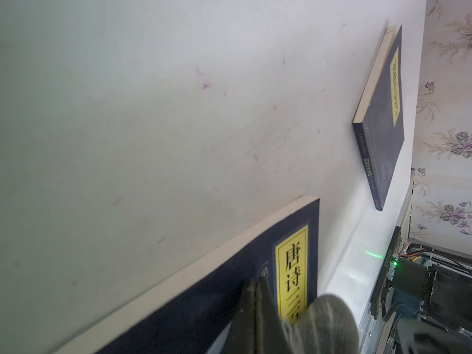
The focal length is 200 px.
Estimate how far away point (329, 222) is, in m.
0.174
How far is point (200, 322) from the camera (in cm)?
7.7
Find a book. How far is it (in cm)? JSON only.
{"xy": [378, 117], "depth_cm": 20.4}
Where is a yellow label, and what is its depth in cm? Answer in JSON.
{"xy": [292, 253], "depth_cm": 11.7}
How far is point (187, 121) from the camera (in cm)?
6.9
